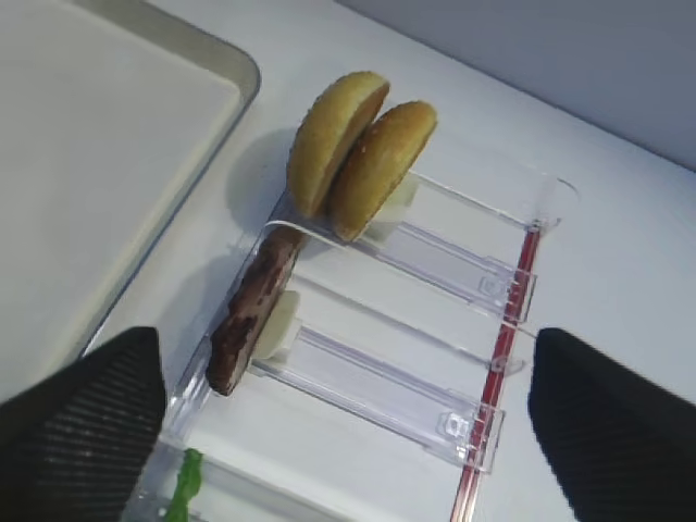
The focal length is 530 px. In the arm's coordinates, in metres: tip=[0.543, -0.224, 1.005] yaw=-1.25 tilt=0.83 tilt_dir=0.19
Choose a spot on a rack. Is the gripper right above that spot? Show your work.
Rack: at (435, 273)
Spot straight below the gripper: (294, 454)
Error right in the picture ≈ 0.091 m
Error up in the picture ≈ 0.117 m
Picture right, in the arm's axes = (cos(yaw), sin(yaw)) = (cos(-1.25), sin(-1.25)) = (0.315, -0.949)
Picture up, in the arm's axes = (-sin(yaw), cos(yaw)) = (0.949, 0.315)
Move = error right * picture right + error up * picture up = 0.091 * (0.315, -0.949) + 0.117 * (0.949, 0.315) = (0.140, -0.050) m
Target = tip + move = (0.543, -0.224) + (0.140, -0.050) = (0.683, -0.274) m
Length of the move = sqrt(0.140^2 + (-0.050)^2) = 0.149 m
Lined up (within 0.02 m)? 0.149 >= 0.02, so no
